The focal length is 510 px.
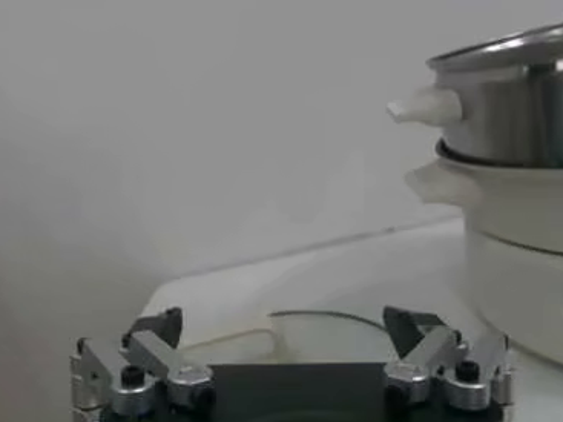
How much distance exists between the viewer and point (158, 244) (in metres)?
0.71

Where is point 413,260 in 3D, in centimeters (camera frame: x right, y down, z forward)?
(15.3, 5.7, 59.9)

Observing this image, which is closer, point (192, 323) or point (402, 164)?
point (192, 323)

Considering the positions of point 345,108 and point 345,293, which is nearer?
point 345,293

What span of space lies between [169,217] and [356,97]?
302mm

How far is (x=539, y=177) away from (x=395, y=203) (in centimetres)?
38.6

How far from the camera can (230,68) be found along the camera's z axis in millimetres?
649

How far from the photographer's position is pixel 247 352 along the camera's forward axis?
0.38 m

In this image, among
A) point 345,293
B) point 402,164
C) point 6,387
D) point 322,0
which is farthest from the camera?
point 6,387

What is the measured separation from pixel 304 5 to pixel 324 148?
0.18 metres

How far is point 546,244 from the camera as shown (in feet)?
1.08

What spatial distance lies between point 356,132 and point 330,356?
32.9 cm

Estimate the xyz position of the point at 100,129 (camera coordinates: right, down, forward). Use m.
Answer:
(-0.247, -0.110, 0.672)

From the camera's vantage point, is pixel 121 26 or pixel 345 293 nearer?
pixel 345 293

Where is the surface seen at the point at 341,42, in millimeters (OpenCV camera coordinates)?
(75, -214, 639)

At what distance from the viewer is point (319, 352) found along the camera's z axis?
449 millimetres

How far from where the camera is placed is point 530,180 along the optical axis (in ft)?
1.04

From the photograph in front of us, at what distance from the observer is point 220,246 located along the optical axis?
0.71 meters

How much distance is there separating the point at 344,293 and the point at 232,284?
0.16 meters

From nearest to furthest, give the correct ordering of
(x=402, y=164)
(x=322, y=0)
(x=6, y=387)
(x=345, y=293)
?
(x=345, y=293) → (x=322, y=0) → (x=402, y=164) → (x=6, y=387)

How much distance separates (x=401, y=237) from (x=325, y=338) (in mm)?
253

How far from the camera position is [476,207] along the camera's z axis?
1.225 ft

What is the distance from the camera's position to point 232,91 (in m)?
0.66
